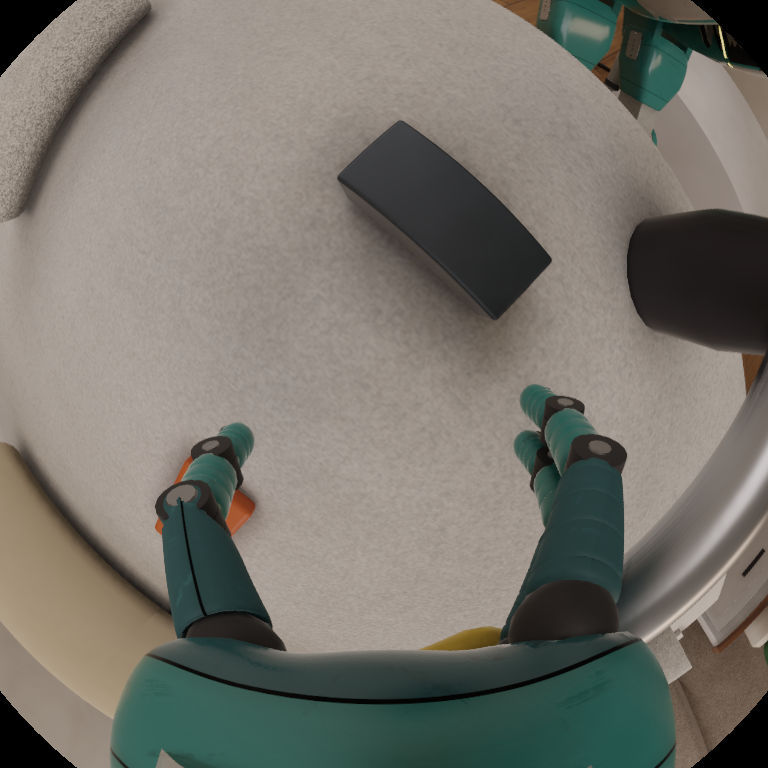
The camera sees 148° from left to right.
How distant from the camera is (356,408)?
16.1 cm

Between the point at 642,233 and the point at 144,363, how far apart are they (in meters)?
0.33

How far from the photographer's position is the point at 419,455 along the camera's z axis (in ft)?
0.55

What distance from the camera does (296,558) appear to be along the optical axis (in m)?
0.20

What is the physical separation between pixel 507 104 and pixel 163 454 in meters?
0.33

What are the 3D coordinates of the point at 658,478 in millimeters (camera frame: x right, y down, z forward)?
(245, 84, 174)

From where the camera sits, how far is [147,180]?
0.12 m

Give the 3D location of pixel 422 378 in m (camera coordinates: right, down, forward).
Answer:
(0.020, -0.003, 0.154)

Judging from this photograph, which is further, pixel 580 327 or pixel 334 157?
pixel 580 327

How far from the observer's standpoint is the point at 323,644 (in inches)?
10.44

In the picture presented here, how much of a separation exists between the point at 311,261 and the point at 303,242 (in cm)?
1.1

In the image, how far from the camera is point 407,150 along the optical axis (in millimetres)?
94

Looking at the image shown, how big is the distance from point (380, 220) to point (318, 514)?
18.2 centimetres

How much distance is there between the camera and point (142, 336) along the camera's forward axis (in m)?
0.15

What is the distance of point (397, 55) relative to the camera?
9.4cm

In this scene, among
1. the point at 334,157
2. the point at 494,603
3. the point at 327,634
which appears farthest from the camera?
the point at 327,634

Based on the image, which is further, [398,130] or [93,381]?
[93,381]

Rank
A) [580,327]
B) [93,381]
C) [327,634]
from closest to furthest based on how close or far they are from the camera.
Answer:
[580,327] → [93,381] → [327,634]

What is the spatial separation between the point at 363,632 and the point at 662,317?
38.5 centimetres

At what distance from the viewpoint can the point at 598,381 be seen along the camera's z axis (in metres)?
0.15

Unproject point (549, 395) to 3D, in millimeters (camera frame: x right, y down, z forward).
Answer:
(66, 5, 105)

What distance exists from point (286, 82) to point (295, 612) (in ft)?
1.44

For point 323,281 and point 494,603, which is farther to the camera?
point 494,603
